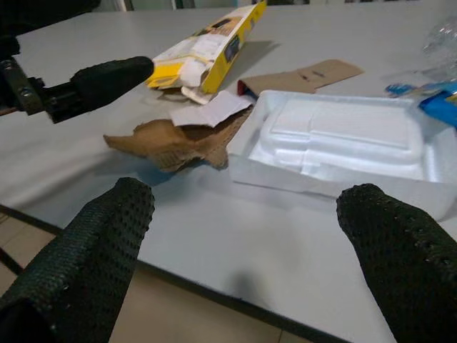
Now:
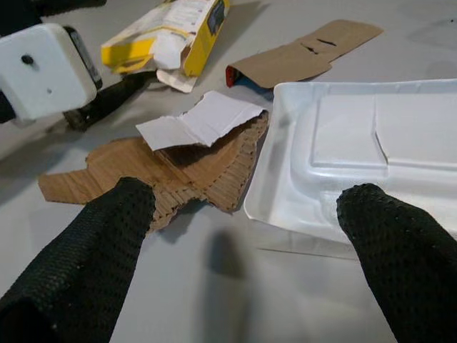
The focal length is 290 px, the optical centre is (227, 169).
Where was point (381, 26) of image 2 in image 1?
[364, 68]
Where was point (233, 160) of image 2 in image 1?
[227, 137]
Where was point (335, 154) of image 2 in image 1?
[283, 129]
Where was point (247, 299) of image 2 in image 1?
[218, 205]
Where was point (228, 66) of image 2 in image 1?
[239, 80]
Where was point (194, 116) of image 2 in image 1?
[208, 109]
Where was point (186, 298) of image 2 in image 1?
[182, 203]
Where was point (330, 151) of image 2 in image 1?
[282, 127]
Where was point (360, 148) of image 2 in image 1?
[299, 127]
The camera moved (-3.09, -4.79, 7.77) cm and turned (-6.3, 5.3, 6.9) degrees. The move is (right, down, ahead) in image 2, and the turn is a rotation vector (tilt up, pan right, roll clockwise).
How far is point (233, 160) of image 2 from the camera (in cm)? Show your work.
In image 1: (227, 137)
Lens distortion: small
Without the rotation = (227, 137) rotated by (6.3, -5.3, -6.9) degrees = (194, 106)
Disparity in y = 106 − 160 = -54 px
Pixels from centre = 106 − 169 = -63 px
Depth = (focal length × move down − pixels from centre × move ahead) / disparity = (290 × (-4.79) − (-63) × 7.77) / (-54) = (-1389.1 − (-489.51)) / (-54) = -899.59 / (-54) = 16.7 cm
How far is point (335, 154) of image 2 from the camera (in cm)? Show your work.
In image 1: (283, 129)
Lens distortion: small
Without the rotation = (283, 129) rotated by (6.3, -5.3, -6.9) degrees = (249, 92)
Disparity in x = 249 − 335 = -86 px
Pixels from centre = 249 − 227 = 22 px
Depth = (focal length × move right − pixels from centre × move ahead) / disparity = (290 × (-3.09) − 22 × 7.77) / (-86) = (-896.1 − 170.94) / (-86) = -1067.04 / (-86) = 12.4 cm
